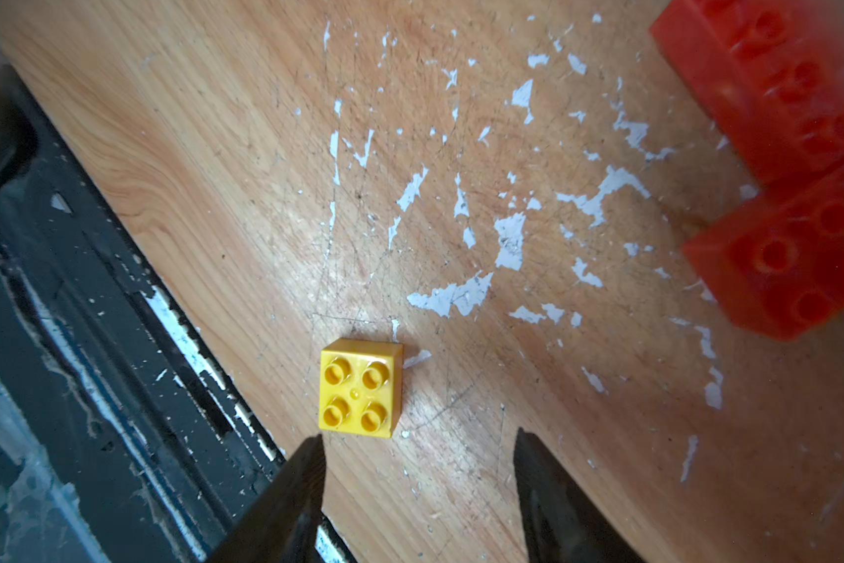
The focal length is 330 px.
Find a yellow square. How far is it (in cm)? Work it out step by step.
Position in the image: (358, 408)
Opposite edges: (320, 386), (401, 389)
Span in pixels = sqrt((401 - 320)^2 + (389 - 386)^2) = 81 px
Real span: about 3.4 cm
Depth = focal length * real span / span in pixels = 330 * 3.4 / 81 = 13.9 cm
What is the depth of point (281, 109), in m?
0.16
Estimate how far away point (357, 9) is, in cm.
15.5
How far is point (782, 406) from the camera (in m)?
0.13
